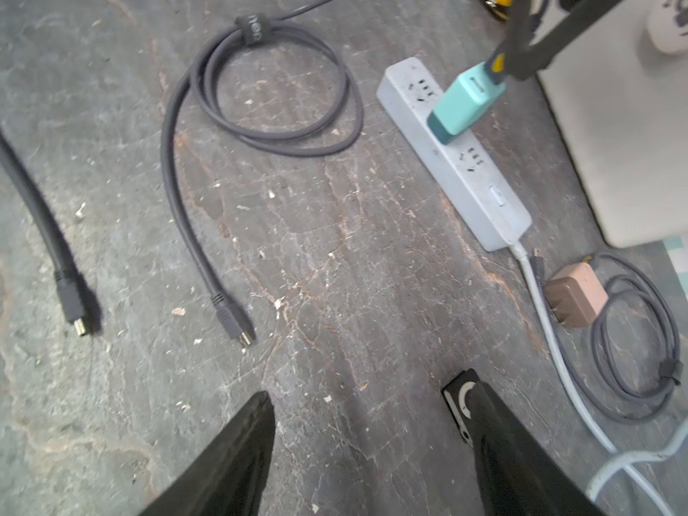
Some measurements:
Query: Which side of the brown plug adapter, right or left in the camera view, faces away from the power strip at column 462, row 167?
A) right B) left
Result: A)
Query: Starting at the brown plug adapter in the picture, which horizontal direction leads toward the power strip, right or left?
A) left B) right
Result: A)
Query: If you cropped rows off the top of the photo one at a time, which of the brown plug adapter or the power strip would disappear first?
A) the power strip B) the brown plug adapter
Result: A)
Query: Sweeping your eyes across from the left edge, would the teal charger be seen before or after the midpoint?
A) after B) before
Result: A)
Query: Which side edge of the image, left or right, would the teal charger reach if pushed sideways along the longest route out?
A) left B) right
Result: A)
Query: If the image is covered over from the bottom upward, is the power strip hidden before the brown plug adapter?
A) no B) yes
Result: A)
